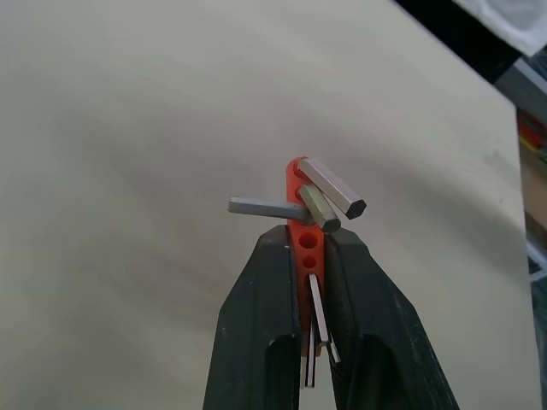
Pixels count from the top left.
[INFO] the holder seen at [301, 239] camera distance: 3.4 inches
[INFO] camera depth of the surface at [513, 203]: 14.1 inches
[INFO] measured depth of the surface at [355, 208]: 2.8 inches
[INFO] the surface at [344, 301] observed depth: 2.7 inches
